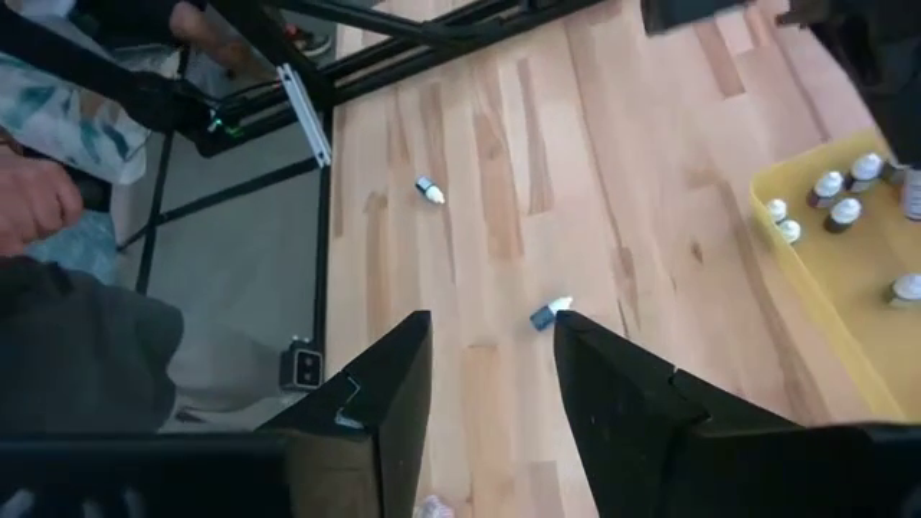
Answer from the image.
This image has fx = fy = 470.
How far away is the white cap at pixel x=845, y=210 from the hand's fingertips? Round it.
About 17 in
